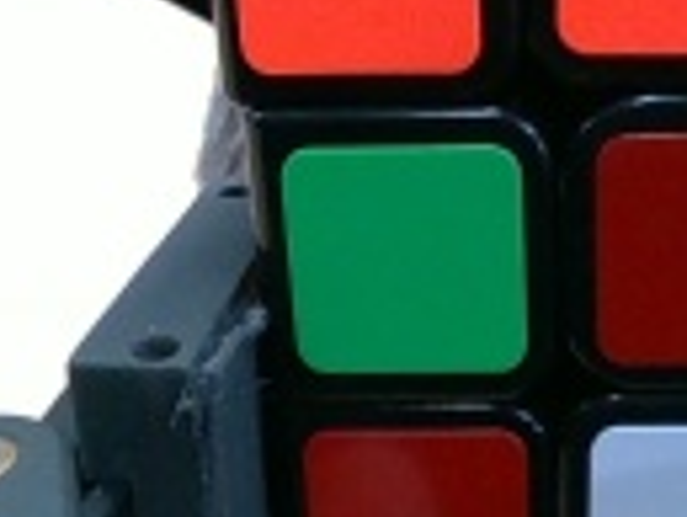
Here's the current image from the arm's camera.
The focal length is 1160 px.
In camera coordinates, pixel [668, 429] has a depth of 3 inches.
The segment joining pixel [221, 359] and pixel [508, 18] has a length of 1 inch.
In camera coordinates, pixel [508, 18] has a depth of 3 inches.
The distance from the camera to pixel [625, 66] is 3 inches.
Measured from the camera, pixel [604, 461] is 3 inches away.
Seen from the camera, pixel [221, 359] lies at a depth of 3 inches.
